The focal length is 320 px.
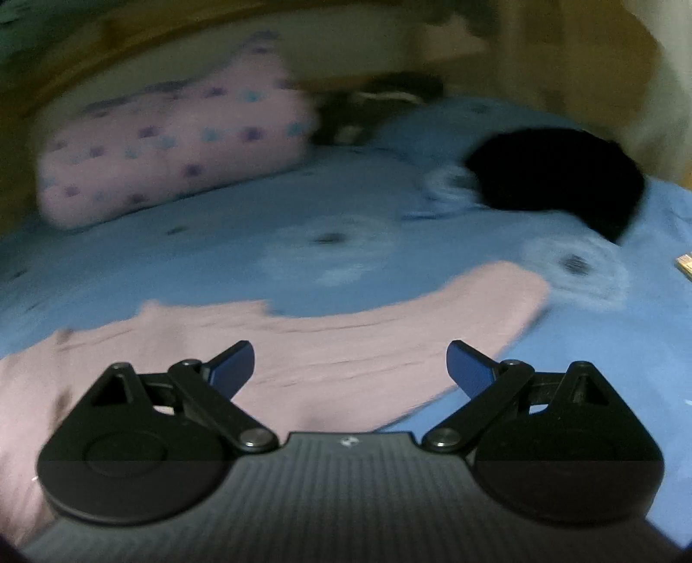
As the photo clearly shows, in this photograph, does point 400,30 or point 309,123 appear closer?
point 309,123

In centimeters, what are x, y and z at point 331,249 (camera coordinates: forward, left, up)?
(39.2, 2.6, 2.4)

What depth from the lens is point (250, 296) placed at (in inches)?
12.82

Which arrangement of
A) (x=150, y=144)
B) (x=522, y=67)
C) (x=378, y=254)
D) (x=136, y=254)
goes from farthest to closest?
(x=150, y=144)
(x=522, y=67)
(x=136, y=254)
(x=378, y=254)

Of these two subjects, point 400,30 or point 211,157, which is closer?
point 211,157

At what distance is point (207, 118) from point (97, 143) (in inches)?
13.67

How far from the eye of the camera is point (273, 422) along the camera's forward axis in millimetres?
185

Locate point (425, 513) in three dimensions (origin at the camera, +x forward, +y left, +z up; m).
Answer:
(0.037, -0.011, -0.037)

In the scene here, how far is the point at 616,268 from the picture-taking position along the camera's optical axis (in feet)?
0.873

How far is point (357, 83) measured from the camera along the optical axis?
110.3 centimetres

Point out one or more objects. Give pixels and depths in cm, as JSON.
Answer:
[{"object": "black garment", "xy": [558, 177], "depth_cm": 39.2}]

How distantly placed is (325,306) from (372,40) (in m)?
1.270

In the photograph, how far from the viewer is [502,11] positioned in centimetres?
55.5

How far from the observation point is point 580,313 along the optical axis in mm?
228

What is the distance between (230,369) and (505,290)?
236 mm

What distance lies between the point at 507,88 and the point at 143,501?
908 mm

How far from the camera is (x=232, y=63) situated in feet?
2.285

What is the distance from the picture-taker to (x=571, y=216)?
14.67 inches
